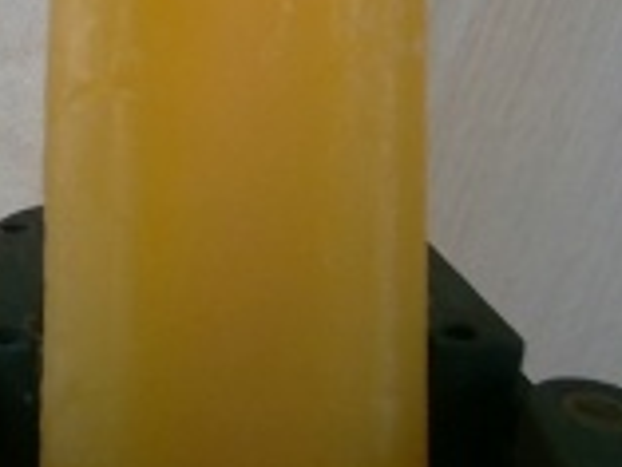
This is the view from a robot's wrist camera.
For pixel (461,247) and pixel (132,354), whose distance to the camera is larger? Pixel (461,247)
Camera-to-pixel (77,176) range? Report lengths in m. ~0.068 metres
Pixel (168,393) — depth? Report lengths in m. ~0.066 metres
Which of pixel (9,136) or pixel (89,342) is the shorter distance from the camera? Pixel (89,342)
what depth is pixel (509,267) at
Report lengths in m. ~0.148 metres
